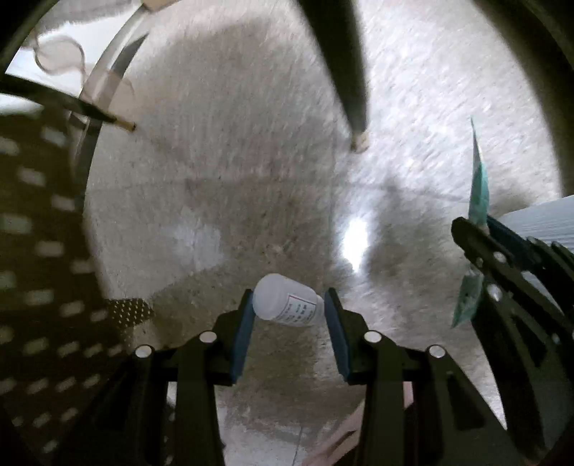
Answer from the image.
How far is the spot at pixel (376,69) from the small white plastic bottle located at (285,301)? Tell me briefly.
Looks like 37.4 cm.
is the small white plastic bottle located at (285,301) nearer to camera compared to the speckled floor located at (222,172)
yes
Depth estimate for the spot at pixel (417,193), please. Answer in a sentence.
That's 25.7 cm.
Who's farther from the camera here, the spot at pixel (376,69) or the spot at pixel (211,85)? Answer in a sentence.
It's the spot at pixel (211,85).
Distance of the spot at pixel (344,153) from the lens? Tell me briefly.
Depth: 27.2 cm.
